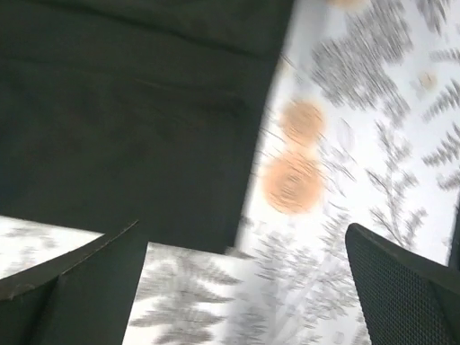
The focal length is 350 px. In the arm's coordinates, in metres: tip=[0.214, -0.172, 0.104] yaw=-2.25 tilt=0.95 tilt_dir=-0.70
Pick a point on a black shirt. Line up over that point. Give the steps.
Black shirt: at (120, 95)
Going straight down, the gripper lands at: (242, 225)
Error right in the image ≈ -0.081 m
Error up in the image ≈ 0.085 m
Image right, in the arm's axes = (cos(yaw), sin(yaw)) = (cos(-2.25), sin(-2.25)) = (-0.628, -0.778)
Image up, in the arm's axes = (-sin(yaw), cos(yaw)) = (0.778, -0.628)
Move = error right × image right + error up × image up = -0.081 × (-0.628, -0.778) + 0.085 × (0.778, -0.628) = (0.117, 0.010) m
Goal = tip + move = (0.214, -0.172) + (0.117, 0.010) = (0.331, -0.162) m
Distance to move = √(0.117² + 0.010²) = 0.117 m
Already lined up (within 0.02 m)? 0.117 ≥ 0.02, so no
